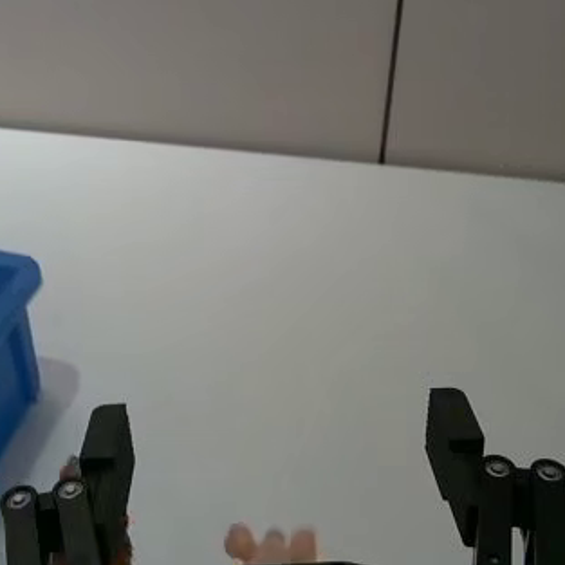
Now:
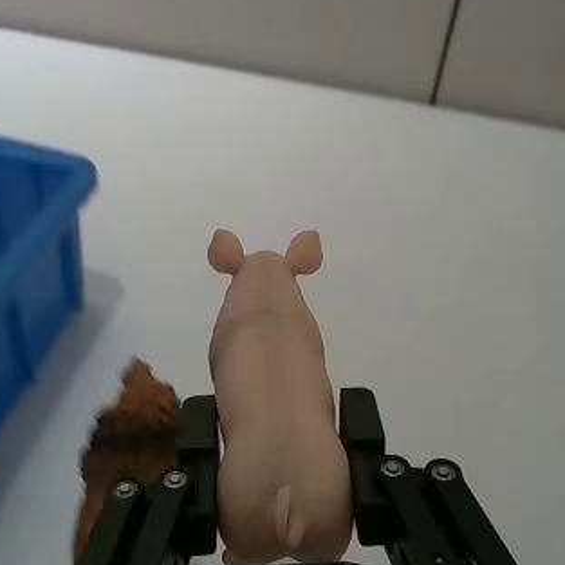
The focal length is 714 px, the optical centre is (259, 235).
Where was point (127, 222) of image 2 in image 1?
[82, 309]
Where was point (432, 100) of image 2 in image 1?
[380, 159]
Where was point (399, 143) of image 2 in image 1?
[346, 204]
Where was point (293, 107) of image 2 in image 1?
[242, 178]
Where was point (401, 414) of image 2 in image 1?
[353, 476]
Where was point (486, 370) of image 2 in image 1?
hidden
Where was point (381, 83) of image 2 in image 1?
[327, 147]
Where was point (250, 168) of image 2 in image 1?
[201, 243]
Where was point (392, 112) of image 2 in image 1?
[339, 174]
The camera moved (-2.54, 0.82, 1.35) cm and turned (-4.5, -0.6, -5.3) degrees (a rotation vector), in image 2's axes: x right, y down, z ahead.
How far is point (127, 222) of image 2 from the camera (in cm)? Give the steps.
Same point in image 1: (82, 309)
Lens distortion: small
Corrected for the turn = (82, 309) rotated by (4.5, 0.6, 5.3) degrees = (87, 236)
Disparity in x = 87 - 127 = -40 px
Pixels from centre = 87 - 259 = -172 px
Depth = (focal length * move right - pixels from centre * move ahead) / disparity = (714 * (-2.54) - (-172) * 1.35) / (-40) = (-1813.56 - (-232.2)) / (-40) = -1581.36 / (-40) = 39.5 cm
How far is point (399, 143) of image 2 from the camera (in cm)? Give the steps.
Same point in image 1: (346, 204)
Lens distortion: small
Corrected for the turn = (346, 204) rotated by (4.5, 0.6, 5.3) degrees = (359, 156)
Disparity in x = 359 - 399 = -40 px
Pixels from centre = 359 - 259 = 100 px
Depth = (focal length * move right - pixels from centre * move ahead) / disparity = (714 * (-2.54) - 100 * 1.35) / (-40) = (-1813.56 - 135) / (-40) = -1948.56 / (-40) = 48.7 cm
